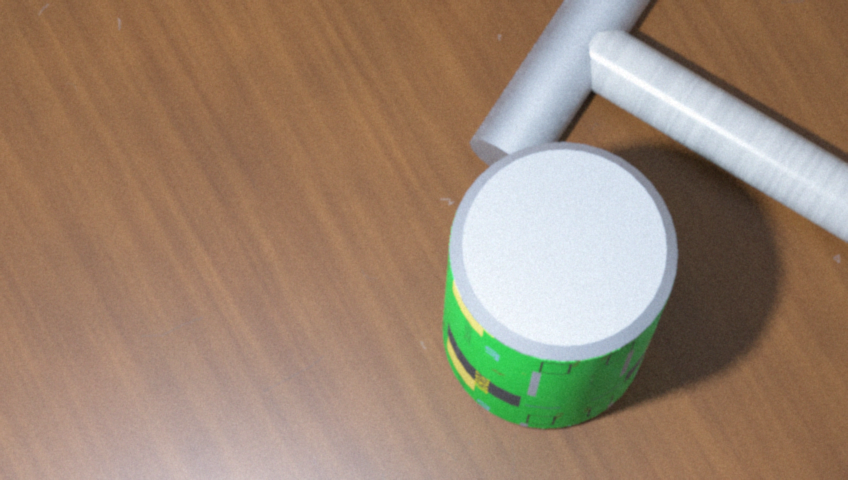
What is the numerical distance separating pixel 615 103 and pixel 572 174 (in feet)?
0.391

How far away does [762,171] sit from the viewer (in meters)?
0.898

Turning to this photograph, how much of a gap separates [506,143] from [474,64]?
0.049 m

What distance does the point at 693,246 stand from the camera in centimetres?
91.2

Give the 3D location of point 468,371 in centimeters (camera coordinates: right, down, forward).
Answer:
(1.6, 4.6, 86.1)

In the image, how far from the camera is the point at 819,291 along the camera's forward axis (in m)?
0.908

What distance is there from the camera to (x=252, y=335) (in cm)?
90.0

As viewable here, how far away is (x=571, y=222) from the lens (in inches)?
31.44

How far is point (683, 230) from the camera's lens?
2.997ft

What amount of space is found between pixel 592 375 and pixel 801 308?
12.4cm

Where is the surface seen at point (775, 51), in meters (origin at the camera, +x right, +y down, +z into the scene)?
(0.133, -0.071, 0.934)

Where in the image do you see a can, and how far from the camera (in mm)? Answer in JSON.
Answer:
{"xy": [555, 283], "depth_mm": 793}

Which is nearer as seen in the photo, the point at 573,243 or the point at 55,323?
the point at 573,243

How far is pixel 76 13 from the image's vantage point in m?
0.934

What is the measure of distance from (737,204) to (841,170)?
0.043m

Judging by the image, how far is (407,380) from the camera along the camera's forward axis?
35.26 inches

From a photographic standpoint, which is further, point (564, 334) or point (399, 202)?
point (399, 202)

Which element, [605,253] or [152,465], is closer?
[605,253]
